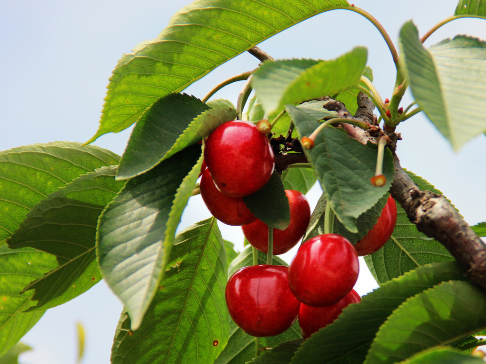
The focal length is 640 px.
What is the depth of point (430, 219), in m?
0.174
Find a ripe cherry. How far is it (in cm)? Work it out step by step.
Location: (261, 300)
Opposite edges: (239, 270), (285, 330)
Span in the image = sqrt((285 - 239)**2 + (330 - 270)**2) = 76 px
Actual span ~ 2.4 cm
Depth = focal length * actual span / span in the image = 640 * 2.4 / 76 = 20.2 cm
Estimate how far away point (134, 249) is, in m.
0.169
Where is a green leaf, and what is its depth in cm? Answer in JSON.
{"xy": [208, 40], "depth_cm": 21.5}
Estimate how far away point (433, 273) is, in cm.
17.1
